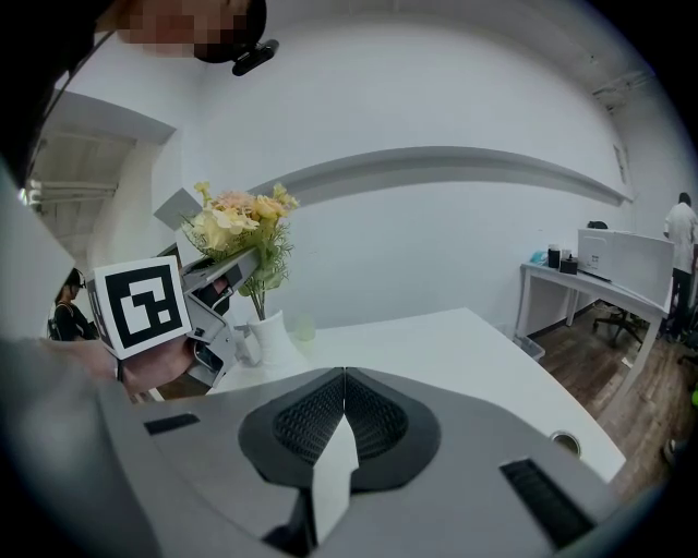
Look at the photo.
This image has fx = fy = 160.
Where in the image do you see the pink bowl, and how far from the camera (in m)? Not visible
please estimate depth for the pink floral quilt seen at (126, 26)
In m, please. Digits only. Not in the image
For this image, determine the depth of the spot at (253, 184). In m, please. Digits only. 0.763
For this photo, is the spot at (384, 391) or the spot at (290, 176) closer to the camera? spot at (384, 391)
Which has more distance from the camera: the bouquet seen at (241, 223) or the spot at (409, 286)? spot at (409, 286)
